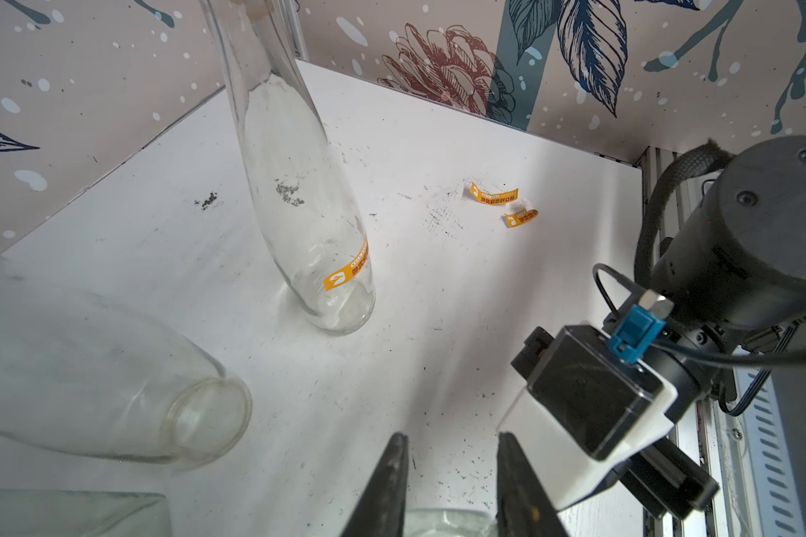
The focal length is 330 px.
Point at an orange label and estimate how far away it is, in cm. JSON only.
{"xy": [346, 270], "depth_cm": 26.2}
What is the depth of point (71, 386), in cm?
14.9
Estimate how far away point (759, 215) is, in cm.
11.8
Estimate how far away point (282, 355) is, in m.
0.332
